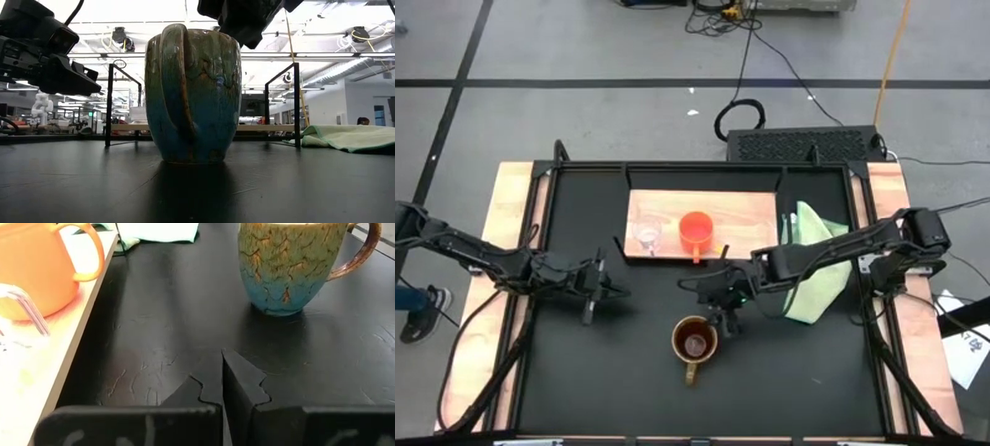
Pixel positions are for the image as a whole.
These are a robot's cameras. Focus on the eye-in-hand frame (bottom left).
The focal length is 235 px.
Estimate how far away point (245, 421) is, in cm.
6.7
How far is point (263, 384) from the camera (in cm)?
6.8
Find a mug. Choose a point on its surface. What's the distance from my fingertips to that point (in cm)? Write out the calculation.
Where the fingertips would meet: pixel (221, 359), depth ~ 11.0 cm
Mug: pixel (292, 254), depth ~ 20.1 cm
Forward = object depth - fingertip depth = 20.1 - 11.0 = 9.1 cm
Right of the fingertips ~ 7.0 cm
Down from the fingertips ~ -7.4 cm
Total distance = sqrt(forward**2 + right**2 + down**2) = sqrt(9.1**2 + 7.0**2 + (-7.4)**2) = 13.7 cm
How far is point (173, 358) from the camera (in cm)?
23.0
